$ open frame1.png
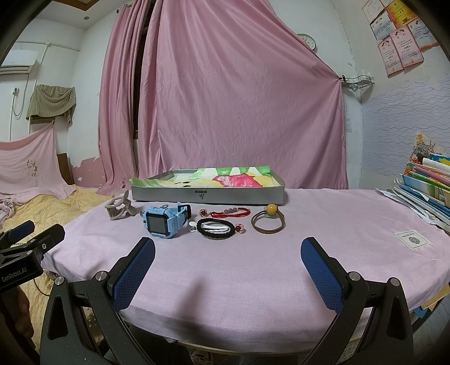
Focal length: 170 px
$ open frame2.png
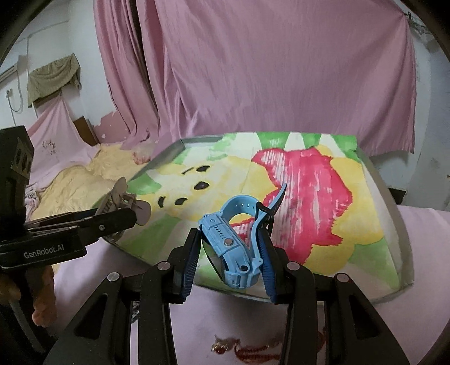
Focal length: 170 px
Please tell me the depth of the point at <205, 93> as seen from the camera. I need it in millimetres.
about 794 millimetres
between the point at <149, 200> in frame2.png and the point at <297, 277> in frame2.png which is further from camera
the point at <149, 200> in frame2.png
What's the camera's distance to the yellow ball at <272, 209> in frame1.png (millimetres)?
about 274 millimetres
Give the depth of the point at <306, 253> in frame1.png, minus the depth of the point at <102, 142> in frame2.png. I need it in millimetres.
-1776 millimetres
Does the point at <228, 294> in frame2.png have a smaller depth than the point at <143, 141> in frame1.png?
yes
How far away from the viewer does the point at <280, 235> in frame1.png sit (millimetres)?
about 228 millimetres
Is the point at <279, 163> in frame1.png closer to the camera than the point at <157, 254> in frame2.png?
no
